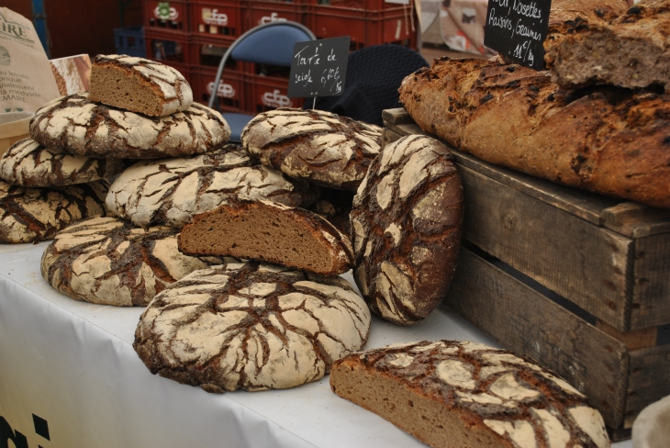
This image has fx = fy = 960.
Is the camera closer to the spot at (8, 282) than to the dark bread crust near (407, 229)? Write 1 for yes and 0 for no.
0

The cracked bread crust near (251, 328) — depth? Roughly is fine. Spell it out.
four feet

Give me the depth of the wooden plank slat near (542, 333). Roughly is fine. Spell it out.
four feet

Distance from the spot at (299, 242) to the wooden plank slat near (542, 333)? Roughly is fine. Spell it out.
one foot

